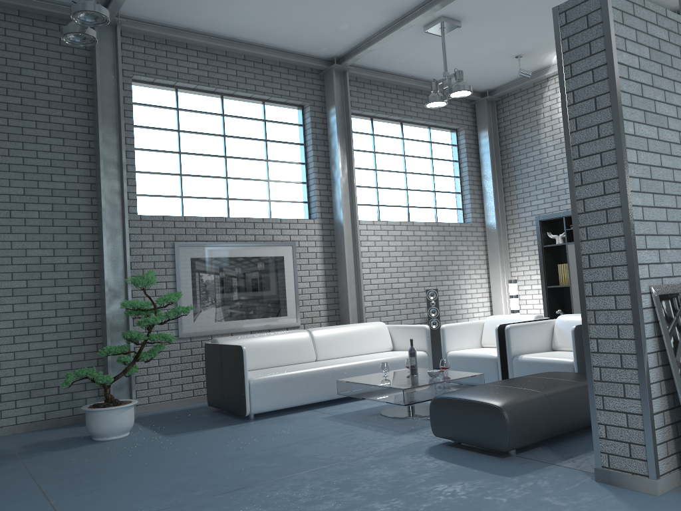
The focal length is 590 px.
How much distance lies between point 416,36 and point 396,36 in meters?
0.43

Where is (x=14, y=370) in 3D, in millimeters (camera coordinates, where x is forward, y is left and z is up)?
(5317, 2941, -1040)

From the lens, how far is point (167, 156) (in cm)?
653

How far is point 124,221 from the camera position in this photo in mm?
5722

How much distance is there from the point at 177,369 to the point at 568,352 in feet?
12.8

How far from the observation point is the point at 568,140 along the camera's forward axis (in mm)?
3116

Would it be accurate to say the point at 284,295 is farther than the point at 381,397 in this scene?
Yes

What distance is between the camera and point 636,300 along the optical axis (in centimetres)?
283

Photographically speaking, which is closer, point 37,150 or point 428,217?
point 37,150

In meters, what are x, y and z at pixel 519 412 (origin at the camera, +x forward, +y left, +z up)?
(3.50, -1.06, -0.93)

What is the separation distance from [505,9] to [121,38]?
4104 mm

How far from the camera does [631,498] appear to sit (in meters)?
2.74

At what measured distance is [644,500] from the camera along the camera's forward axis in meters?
2.72

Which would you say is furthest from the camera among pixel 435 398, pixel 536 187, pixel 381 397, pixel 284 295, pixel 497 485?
pixel 536 187

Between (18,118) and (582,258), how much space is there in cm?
511

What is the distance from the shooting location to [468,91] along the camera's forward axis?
644 centimetres

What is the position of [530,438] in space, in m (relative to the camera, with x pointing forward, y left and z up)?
(3.53, -1.14, -1.09)

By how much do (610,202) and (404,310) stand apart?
521 centimetres

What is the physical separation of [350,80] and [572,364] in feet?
15.5

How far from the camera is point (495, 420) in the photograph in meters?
3.50

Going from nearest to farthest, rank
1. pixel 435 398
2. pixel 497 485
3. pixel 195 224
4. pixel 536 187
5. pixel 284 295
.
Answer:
pixel 497 485, pixel 435 398, pixel 195 224, pixel 284 295, pixel 536 187

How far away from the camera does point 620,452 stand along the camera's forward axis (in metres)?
2.91

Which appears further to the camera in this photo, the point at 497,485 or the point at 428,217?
the point at 428,217
